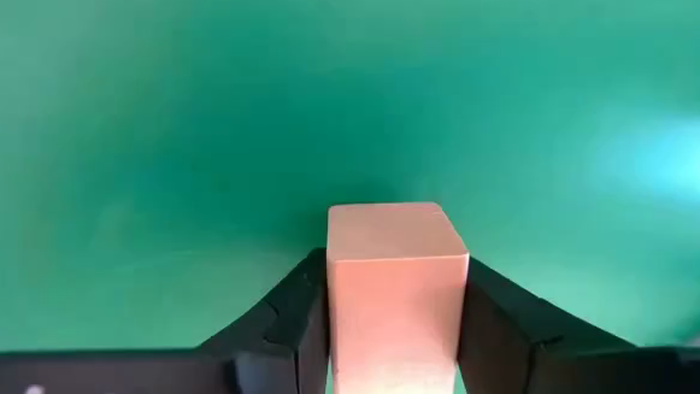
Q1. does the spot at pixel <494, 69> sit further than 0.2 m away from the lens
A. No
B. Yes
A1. A.

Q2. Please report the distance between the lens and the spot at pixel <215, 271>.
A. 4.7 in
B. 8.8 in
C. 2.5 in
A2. A.

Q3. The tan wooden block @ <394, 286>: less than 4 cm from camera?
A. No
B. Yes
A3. A.

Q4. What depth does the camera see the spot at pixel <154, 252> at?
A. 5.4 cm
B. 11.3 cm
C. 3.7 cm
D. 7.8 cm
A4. B.

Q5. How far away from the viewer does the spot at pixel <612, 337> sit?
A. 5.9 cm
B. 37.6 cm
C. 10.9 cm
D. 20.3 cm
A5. A.

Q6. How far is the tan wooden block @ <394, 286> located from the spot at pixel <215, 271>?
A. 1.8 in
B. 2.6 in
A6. B.

